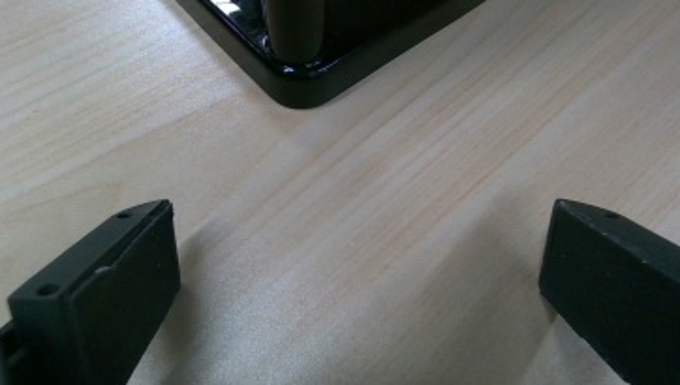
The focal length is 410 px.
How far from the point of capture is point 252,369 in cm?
9.0

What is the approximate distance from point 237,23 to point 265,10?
0.021 meters

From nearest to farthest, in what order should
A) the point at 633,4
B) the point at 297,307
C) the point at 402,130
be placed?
the point at 297,307 → the point at 402,130 → the point at 633,4

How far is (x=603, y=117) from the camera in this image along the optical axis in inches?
5.00

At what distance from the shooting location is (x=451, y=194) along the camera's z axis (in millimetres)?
112

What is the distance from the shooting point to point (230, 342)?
0.302 feet

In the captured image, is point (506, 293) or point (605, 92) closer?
point (506, 293)

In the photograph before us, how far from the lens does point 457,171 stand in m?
0.116

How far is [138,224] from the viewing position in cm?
7.2

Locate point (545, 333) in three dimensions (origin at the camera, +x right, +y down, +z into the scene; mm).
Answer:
(48, 33, 97)

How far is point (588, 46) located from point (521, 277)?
89mm

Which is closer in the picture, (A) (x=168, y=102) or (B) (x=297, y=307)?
(B) (x=297, y=307)

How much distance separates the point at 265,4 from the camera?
10.2 cm

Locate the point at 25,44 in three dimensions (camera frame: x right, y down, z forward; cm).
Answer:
(-10.5, -5.0, 13.0)

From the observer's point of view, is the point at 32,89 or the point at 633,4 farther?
the point at 633,4

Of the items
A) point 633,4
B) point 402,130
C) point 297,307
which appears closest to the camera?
point 297,307

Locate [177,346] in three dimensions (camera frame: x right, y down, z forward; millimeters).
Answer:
(-37, 35, 91)

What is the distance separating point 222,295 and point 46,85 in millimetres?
91

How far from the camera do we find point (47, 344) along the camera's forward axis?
5.4 centimetres

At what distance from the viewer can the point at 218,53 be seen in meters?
0.132

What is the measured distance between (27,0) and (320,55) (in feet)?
0.370

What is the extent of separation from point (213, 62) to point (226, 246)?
6.3 cm

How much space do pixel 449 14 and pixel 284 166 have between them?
78 mm
